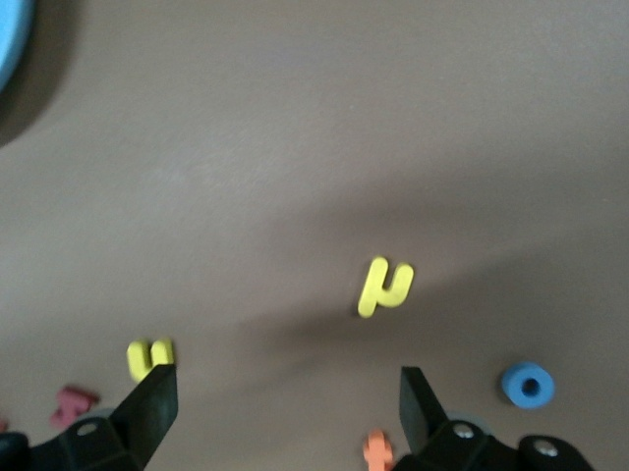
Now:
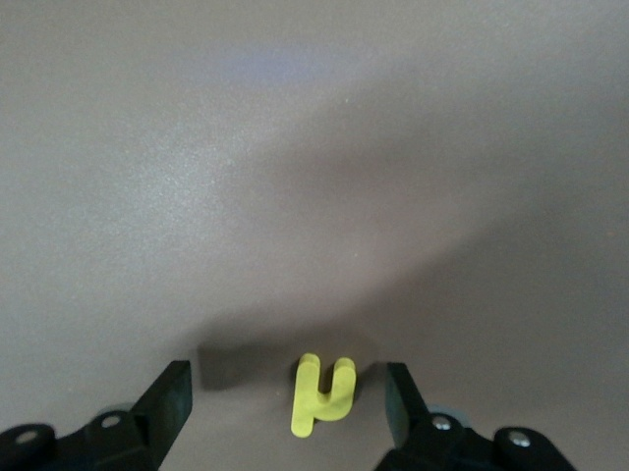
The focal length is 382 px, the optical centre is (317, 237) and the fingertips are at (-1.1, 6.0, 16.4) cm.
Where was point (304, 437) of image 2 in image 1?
[367, 317]
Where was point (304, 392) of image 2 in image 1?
[373, 280]
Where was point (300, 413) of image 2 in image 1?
[367, 297]
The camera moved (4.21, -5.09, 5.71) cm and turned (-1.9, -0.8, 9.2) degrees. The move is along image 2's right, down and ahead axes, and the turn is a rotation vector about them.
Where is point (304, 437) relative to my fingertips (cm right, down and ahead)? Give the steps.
Match in image 1: (367, 317)
Lens distortion: small
With the camera's turn undone = (367, 317) rotated by (1.9, 0.8, -9.2) degrees = (383, 295)
Shift in y = 295 - 437 = -142 px
Pixels from centre = 295 - 237 = 58 px
Depth = (focal length * move down - pixels from centre * move ahead) / shift = (382 * (-5.09) - 58 * 5.71) / (-142) = (-1944.38 - 331.18) / (-142) = -2275.56 / (-142) = 16.0 cm
Right of the camera = (x - centre x) * depth / focal length = (304 - 317) * 16.0 / 382 = -0.5 cm
Down from the camera = (y - centre y) * depth / focal length = (437 - 237) * 16.0 / 382 = 8.4 cm
From the fingertips = (right, down, depth) - fingertips = (-0.5, 8.4, 16.0) - (-1.1, 6.0, 16.4) = (0.6, 2.4, -0.4) cm
Between the fingers? no
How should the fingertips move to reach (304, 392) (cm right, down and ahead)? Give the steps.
Match in image 1: (373, 280)
Lens distortion: small
With the camera's turn undone = (373, 280) rotated by (1.9, 0.8, -9.2) degrees = (383, 257)
Shift in y = 257 - 392 = -135 px
Pixels from centre = 257 - 237 = 20 px
Depth = (focal length * move down - pixels from centre * move ahead) / shift = (382 * (-5.09) - 20 * 5.71) / (-135) = (-1944.38 - 114.2) / (-135) = -2058.58 / (-135) = 15.2 cm
Right of the camera = (x - centre x) * depth / focal length = (304 - 317) * 15.2 / 382 = -0.5 cm
Down from the camera = (y - centre y) * depth / focal length = (392 - 237) * 15.2 / 382 = 6.2 cm
From the fingertips = (right, down, depth) - fingertips = (-0.5, 6.2, 15.2) - (-1.1, 6.0, 16.4) = (0.6, 0.2, -1.2) cm
Between the fingers? yes
